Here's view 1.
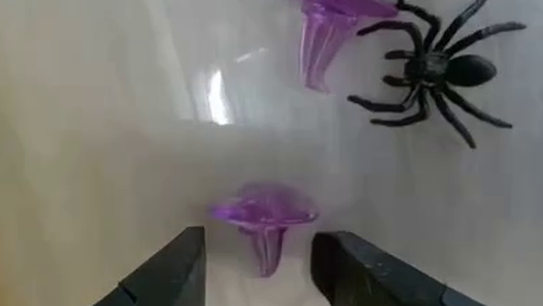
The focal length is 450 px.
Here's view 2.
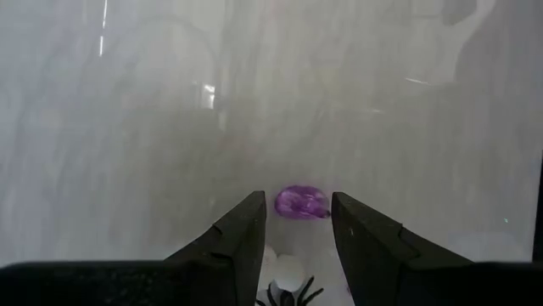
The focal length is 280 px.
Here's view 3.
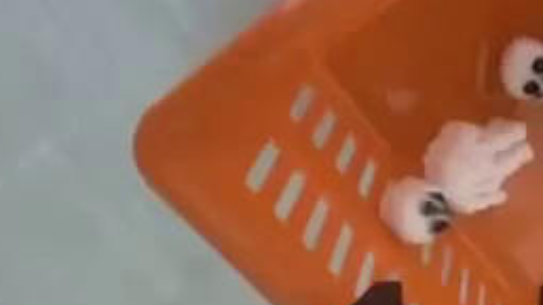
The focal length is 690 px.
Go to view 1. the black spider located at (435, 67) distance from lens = 94 mm
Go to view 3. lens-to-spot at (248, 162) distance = 119 mm
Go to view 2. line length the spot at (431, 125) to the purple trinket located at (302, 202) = 84 mm
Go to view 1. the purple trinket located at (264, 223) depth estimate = 102 mm
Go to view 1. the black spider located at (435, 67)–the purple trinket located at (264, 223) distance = 48 mm
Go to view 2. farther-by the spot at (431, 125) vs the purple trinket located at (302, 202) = 31 mm
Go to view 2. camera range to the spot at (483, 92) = 154 mm
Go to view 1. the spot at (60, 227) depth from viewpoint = 111 mm
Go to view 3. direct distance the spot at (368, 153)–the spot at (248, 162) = 38 mm
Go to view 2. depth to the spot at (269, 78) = 109 mm
